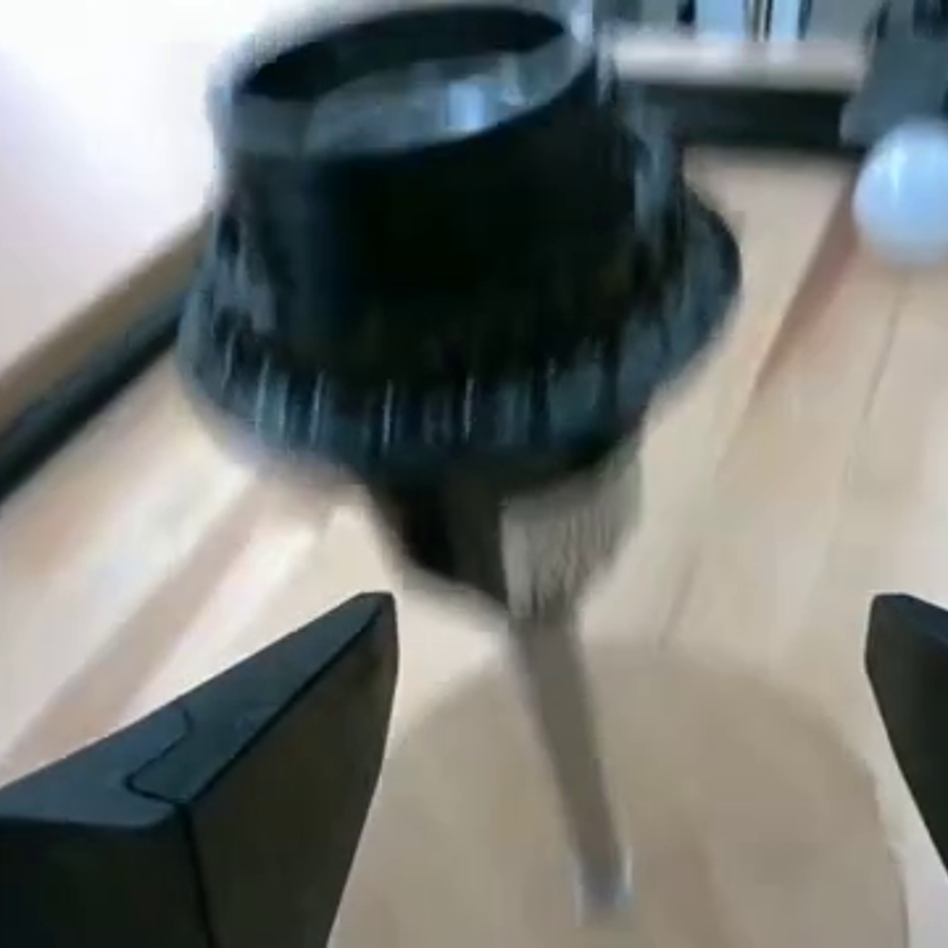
Question: Is the lightbulb @ (920, 183) on the gripper's right or left side?
Answer: right

Question: Need to align with the black socket @ (459, 225): what's my horizontal and vertical correction (cm)? A rough figure will do.
Answer: left by 2 centimetres, up by 5 centimetres

Question: What is the distance between the camera and the black socket @ (459, 225) (cm)? A rough figure will do.
Answer: 8 centimetres

